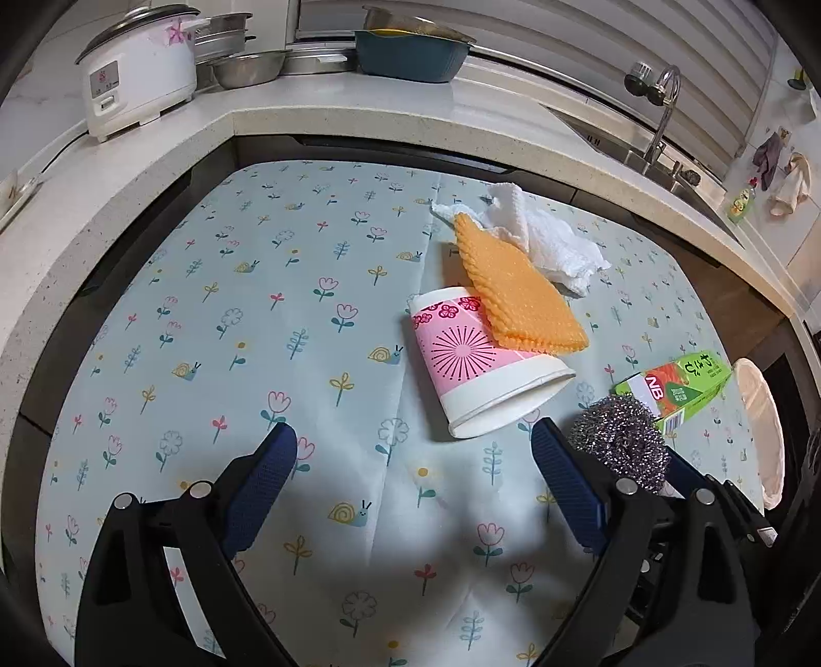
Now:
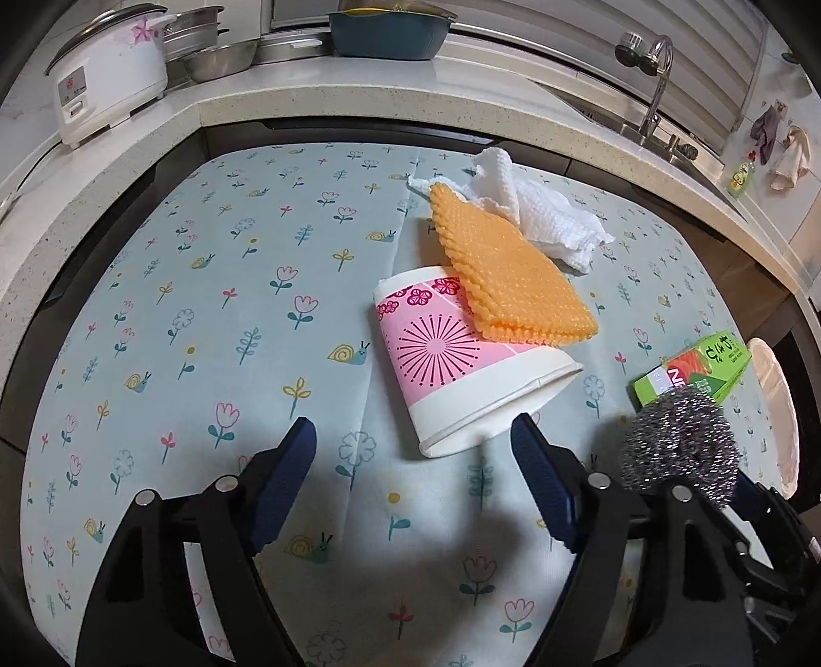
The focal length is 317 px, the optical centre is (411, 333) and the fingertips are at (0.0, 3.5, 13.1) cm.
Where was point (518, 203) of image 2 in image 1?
[528, 235]
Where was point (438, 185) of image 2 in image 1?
[461, 215]
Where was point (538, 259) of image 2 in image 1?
[542, 284]
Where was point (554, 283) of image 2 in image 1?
[555, 304]
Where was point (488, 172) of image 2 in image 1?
[504, 205]
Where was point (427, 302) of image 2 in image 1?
[454, 316]
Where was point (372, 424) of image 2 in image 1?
[405, 412]
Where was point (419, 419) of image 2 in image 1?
[448, 406]
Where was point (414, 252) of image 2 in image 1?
[438, 272]
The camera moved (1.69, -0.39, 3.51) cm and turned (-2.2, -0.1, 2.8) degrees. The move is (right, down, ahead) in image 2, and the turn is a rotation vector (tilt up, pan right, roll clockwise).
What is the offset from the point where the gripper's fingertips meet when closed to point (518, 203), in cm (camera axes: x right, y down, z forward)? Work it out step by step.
In image 1: (528, 235)
Lens distortion: too large to triangulate
Depth by eye ≈ 20.5 cm
Right of the camera ≈ 7.7 cm
Down from the camera ≈ -9.3 cm
Offset = (right, down, depth) - fingertips = (7.7, -9.3, 20.5) - (0.0, 3.5, 13.1) = (7.7, -12.8, 7.4) cm
Would the fingertips close on that exact spot? no
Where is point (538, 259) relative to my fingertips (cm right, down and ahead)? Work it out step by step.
In image 1: (542, 284)
Lens distortion: small
Corrected for the turn = (542, 284) rotated by (2.2, 0.1, -2.8) degrees = (541, 265)
Disparity in y = 265 - 259 = 6 px, too small to triangulate
Depth by eye ≈ 17.2 cm
Right of the camera ≈ 7.4 cm
Down from the camera ≈ -4.3 cm
Offset = (right, down, depth) - fingertips = (7.4, -4.3, 17.2) - (0.0, 3.5, 13.1) = (7.4, -7.8, 4.1) cm
Would the fingertips close on that exact spot? no
